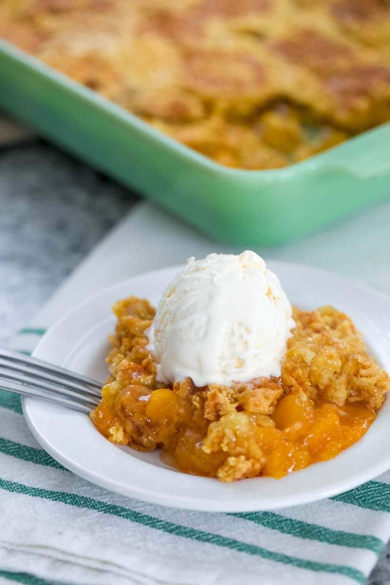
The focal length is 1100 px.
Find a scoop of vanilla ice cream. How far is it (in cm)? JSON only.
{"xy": [221, 321], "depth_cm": 42.0}
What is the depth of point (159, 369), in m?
0.43
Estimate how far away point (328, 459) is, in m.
0.40
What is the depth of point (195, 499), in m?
0.38
